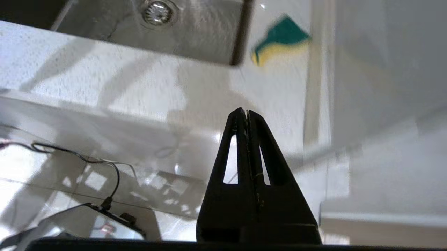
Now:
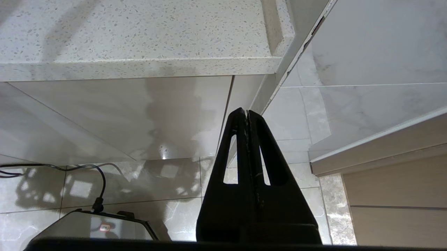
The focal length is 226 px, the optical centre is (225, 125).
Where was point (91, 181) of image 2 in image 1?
[106, 176]
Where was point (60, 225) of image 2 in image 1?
[67, 215]
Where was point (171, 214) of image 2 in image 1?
[170, 229]
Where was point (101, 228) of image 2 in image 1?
[103, 229]
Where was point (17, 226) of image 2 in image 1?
[33, 199]
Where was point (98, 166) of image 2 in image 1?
[115, 164]
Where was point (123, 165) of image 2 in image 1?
[139, 168]
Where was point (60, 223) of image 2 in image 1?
[67, 214]
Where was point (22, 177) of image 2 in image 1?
[49, 156]
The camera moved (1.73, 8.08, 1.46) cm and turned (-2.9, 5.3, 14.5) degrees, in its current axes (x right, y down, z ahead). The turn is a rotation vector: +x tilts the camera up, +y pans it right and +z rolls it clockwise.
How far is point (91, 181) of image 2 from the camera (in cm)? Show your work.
Same point in image 1: (106, 176)
Lens distortion: small
Without the rotation = (106, 176) rotated by (2.9, -5.3, -14.5) degrees = (96, 198)
Shift in y = 198 - 181 = 17 px
Pixels from centre = 198 - 125 = 73 px
Depth = (focal length · move down - pixels from centre · move ahead) / shift = (226 · 8.08 - 73 · 1.46) / 17 = (1826.08 - 106.58) / 17 = 1719.5 / 17 = 101.1 cm
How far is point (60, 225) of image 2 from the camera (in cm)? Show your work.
Same point in image 1: (67, 215)
Lens distortion: small
Without the rotation = (67, 215) rotated by (2.9, -5.3, -14.5) degrees = (66, 248)
Shift in y = 248 - 225 = 23 px
Pixels from centre = 248 - 125 = 123 px
Depth = (focal length · move down - pixels from centre · move ahead) / shift = (226 · 8.08 - 123 · 1.46) / 23 = (1826.08 - 179.58) / 23 = 1646.5 / 23 = 71.6 cm
